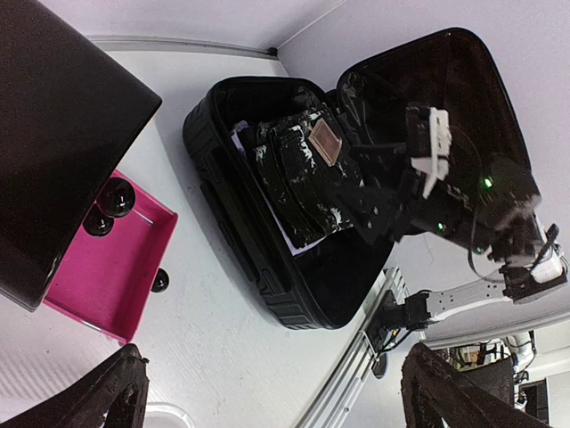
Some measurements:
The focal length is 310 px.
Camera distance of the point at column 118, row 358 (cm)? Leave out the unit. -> 7.9
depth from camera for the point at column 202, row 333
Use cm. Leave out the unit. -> 37.8
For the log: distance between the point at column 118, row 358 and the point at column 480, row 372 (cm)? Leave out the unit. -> 214.6
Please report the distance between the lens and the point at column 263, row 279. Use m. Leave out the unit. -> 0.426
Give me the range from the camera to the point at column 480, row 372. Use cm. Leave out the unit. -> 144.0
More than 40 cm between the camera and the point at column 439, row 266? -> yes
